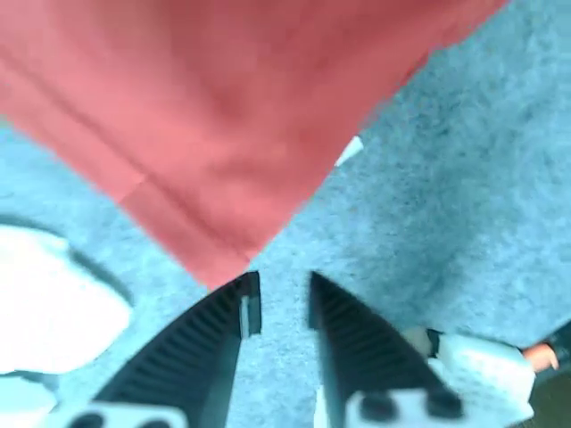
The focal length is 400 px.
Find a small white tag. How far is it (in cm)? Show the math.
Position in the image: (351, 150)
Opposite edges: (335, 165), (361, 139)
Size in the image = √((361 - 335)² + (165 - 139)²) = 37 px
Real size ≈ 1.5 cm
Depth = focal length · real size / size in the image = 400 · 1.5 / 37 = 16.2 cm
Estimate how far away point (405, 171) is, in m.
0.182
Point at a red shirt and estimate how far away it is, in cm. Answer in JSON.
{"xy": [223, 116], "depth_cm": 16.1}
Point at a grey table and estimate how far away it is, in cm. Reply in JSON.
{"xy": [473, 214], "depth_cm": 19.7}
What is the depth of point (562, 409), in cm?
26.9
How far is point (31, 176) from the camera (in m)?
0.165
